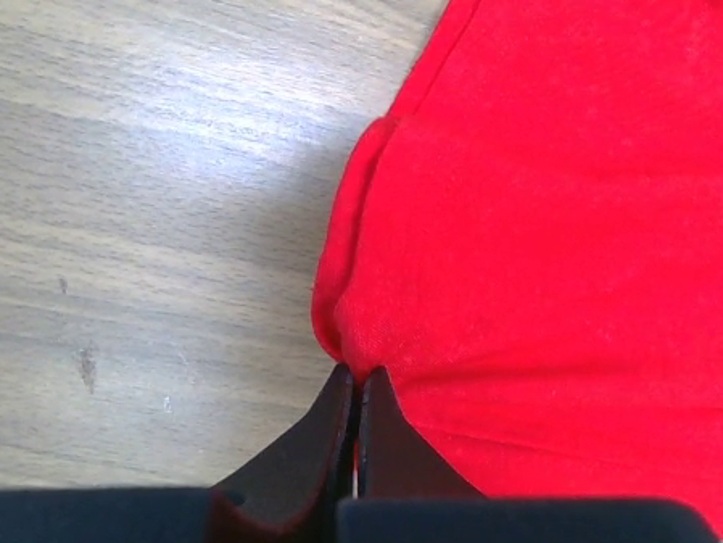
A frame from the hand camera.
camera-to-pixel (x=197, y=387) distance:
20 centimeters
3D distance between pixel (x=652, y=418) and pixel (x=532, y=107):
11 centimeters
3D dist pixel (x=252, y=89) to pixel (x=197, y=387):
9 centimeters
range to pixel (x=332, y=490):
8 centimeters
